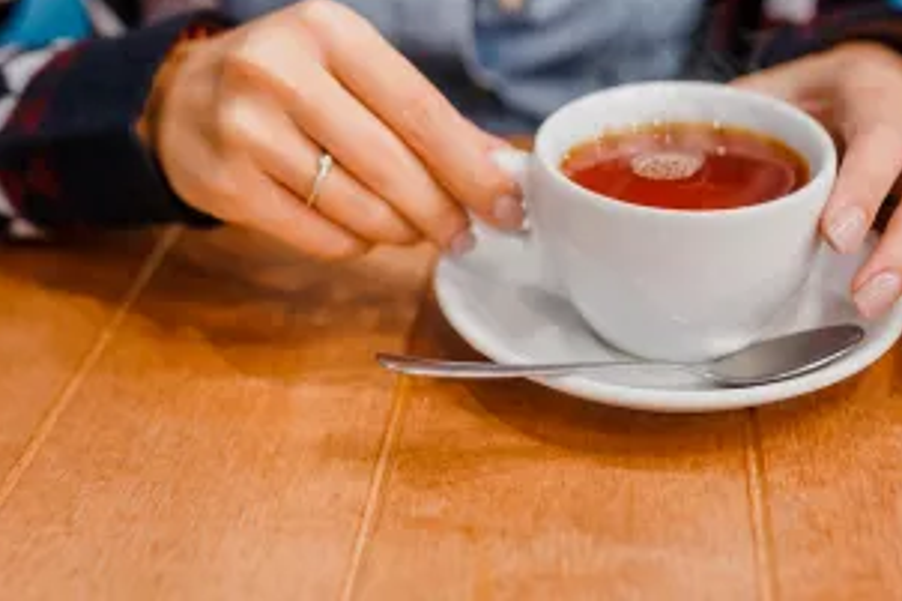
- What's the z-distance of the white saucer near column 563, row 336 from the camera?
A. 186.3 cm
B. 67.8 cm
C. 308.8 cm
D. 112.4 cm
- B
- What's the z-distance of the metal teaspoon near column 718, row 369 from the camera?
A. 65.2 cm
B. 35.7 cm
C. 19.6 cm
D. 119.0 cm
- A
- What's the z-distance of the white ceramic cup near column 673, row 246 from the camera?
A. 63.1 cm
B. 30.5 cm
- A
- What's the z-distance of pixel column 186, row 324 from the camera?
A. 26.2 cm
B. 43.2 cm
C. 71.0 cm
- C
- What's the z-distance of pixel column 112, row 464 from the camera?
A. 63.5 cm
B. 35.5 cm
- A
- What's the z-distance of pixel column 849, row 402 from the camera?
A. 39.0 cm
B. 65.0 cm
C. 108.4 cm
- B
